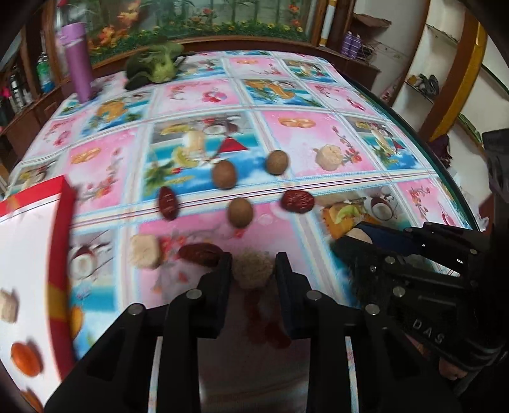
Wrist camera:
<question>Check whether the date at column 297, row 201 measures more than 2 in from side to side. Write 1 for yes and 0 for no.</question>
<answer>0</answer>
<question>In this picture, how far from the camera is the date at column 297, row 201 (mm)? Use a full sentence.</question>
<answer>In camera coordinates, the date at column 297, row 201 has a depth of 152 mm.</answer>
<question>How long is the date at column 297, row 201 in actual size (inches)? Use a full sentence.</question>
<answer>Physically, the date at column 297, row 201 is about 1.1 in in length.</answer>
